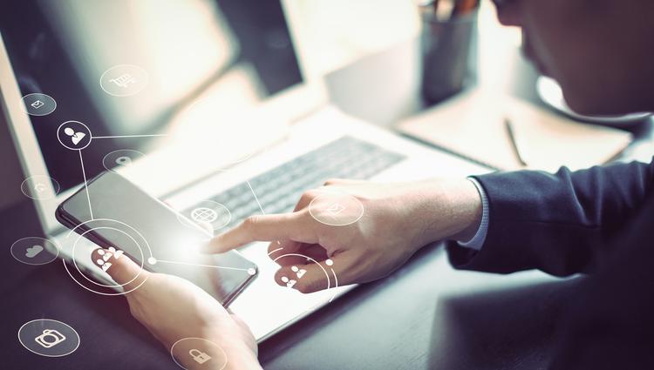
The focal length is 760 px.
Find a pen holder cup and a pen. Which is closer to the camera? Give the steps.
Pen holder cup: pixel (448, 56), depth ~ 95.5 cm
Pen: pixel (514, 140), depth ~ 85.2 cm
Depths: 85.2 < 95.5
Answer: pen
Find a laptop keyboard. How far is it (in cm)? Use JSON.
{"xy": [304, 178], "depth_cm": 74.5}
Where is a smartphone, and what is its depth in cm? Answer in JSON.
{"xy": [152, 235], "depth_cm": 62.6}
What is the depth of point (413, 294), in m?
0.679
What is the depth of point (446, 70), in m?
0.962
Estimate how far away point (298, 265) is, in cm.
64.7
